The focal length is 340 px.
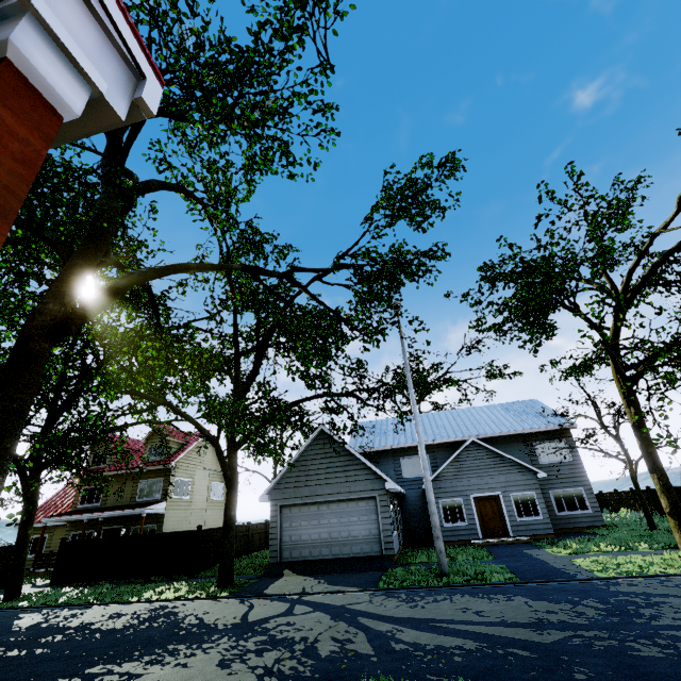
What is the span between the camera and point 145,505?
22.7 m

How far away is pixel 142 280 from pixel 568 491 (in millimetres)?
25819

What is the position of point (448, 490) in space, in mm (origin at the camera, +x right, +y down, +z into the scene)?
(6453, 8932, 20344)

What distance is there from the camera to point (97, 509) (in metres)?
24.2

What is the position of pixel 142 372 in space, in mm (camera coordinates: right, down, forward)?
(-7303, 1194, 12531)

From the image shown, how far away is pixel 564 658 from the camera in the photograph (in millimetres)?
5426

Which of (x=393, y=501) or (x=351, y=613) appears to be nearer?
(x=351, y=613)

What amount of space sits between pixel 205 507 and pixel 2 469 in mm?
25264

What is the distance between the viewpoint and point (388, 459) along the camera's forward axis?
2469 cm

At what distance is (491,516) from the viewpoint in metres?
19.4

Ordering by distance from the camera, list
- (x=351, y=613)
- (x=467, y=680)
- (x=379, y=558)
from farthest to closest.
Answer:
(x=379, y=558), (x=351, y=613), (x=467, y=680)

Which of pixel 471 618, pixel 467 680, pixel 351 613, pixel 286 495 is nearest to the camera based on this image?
pixel 467 680

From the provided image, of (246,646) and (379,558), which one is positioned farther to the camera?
(379,558)

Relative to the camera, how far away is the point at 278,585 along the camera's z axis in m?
13.1

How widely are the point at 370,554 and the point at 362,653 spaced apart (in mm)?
10249

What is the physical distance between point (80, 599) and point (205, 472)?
15.1 meters

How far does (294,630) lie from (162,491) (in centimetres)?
2059

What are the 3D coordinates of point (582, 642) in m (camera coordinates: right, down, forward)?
(4.23, 5.27, 5.95)

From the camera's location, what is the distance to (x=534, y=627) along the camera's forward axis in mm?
6809

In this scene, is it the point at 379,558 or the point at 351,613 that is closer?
the point at 351,613

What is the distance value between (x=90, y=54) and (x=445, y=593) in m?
12.9

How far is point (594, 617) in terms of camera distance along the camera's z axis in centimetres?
703

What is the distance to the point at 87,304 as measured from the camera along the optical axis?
26.2 feet
